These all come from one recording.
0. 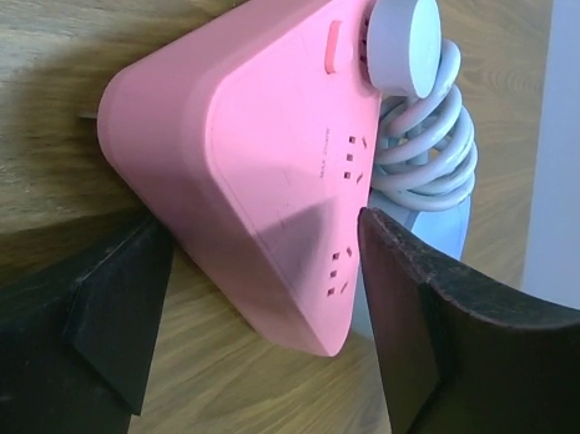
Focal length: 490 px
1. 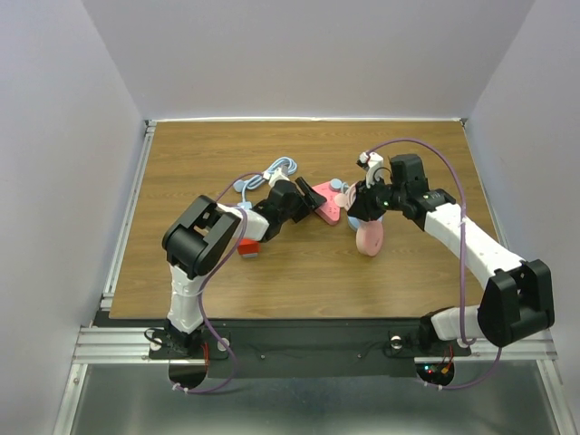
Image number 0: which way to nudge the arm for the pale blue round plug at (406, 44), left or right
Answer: Right
